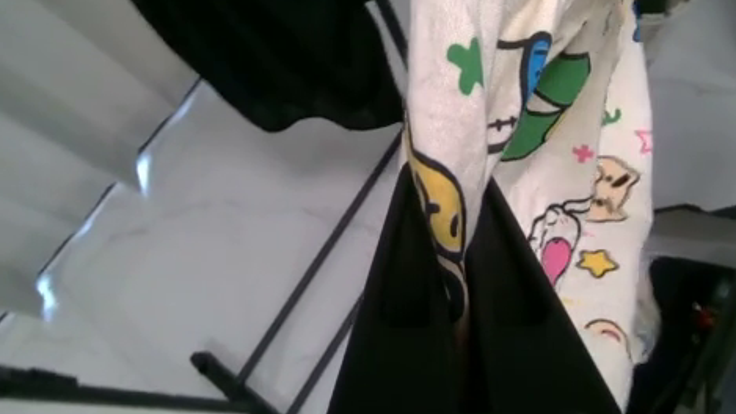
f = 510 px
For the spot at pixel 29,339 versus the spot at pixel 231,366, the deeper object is the spot at pixel 29,339.
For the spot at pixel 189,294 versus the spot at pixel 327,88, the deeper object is the spot at pixel 189,294.
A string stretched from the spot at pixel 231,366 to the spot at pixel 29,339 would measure 24.8 inches.
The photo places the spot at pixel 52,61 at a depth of 48.3 inches.
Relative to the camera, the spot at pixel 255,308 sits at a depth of 46.8 inches.
